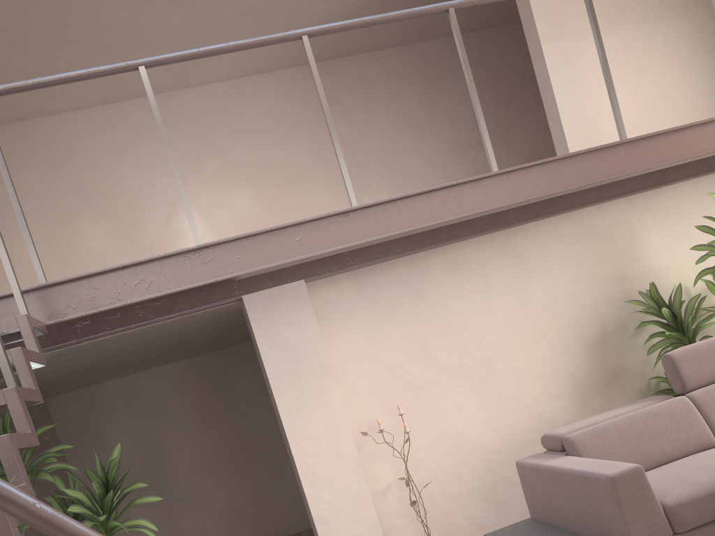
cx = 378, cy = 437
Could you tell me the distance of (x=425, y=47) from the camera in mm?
6119

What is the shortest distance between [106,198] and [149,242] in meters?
0.50

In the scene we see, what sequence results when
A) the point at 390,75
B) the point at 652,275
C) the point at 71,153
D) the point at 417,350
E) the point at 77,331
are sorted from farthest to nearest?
the point at 390,75 → the point at 71,153 → the point at 652,275 → the point at 417,350 → the point at 77,331

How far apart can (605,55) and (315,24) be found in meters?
2.68

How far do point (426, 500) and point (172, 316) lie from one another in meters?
2.05

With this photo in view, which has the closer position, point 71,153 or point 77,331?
point 77,331

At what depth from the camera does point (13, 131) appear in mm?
5375

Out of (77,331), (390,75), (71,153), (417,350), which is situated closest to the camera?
(77,331)

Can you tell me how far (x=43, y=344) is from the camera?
3800 millimetres

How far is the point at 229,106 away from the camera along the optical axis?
5747 mm

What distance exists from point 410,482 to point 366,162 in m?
3.40

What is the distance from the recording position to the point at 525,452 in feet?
14.8

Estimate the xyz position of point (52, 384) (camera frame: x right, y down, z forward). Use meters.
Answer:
(-2.68, -0.43, 5.18)

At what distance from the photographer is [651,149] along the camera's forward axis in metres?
3.86

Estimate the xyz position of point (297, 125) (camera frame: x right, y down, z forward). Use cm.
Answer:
(-76, -290, 588)

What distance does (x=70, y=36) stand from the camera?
178 inches

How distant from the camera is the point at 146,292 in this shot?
3.26 meters

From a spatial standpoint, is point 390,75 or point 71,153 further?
point 390,75

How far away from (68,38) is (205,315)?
2.35 m

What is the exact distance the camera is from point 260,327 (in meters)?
3.91

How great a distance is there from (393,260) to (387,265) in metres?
0.05

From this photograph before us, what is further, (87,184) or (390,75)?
(390,75)

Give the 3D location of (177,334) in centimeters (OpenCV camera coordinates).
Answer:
(-147, -74, 460)
